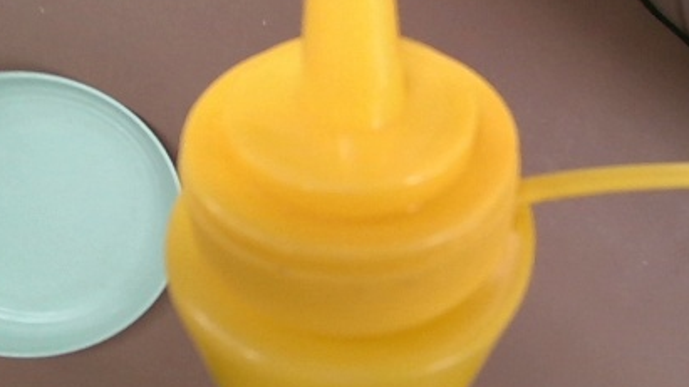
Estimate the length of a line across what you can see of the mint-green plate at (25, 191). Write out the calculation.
Actual size: about 19.8 cm
Opposite edges: (24, 72), (24, 356)
Size in pixels = 356 - 72 = 284 px
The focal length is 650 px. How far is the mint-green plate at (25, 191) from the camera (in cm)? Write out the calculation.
Distance from the camera = focal length * actual size / size in pixels = 650 * 19.8 / 284 = 45.3 cm
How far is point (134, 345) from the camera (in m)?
0.495
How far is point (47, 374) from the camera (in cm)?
48.2
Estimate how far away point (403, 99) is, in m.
0.083
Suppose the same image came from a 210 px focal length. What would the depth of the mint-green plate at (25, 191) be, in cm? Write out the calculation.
Distance from the camera = focal length * actual size / size in pixels = 210 * 19.8 / 284 = 14.6 cm
